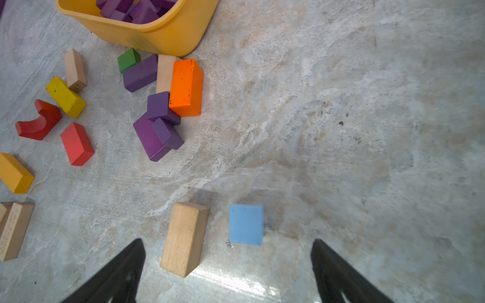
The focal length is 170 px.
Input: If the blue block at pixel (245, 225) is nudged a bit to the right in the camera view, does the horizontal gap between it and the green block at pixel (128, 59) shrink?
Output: no
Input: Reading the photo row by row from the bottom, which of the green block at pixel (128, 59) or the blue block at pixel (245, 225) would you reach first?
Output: the blue block
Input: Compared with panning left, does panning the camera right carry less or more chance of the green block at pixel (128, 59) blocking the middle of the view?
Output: less
